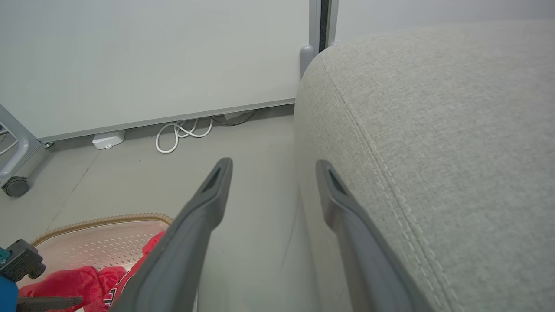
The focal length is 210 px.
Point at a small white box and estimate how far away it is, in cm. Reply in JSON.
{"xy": [108, 139], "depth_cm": 71.7}
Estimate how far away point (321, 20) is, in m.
0.55
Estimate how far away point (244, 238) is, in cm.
46.3
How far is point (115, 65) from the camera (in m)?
0.55
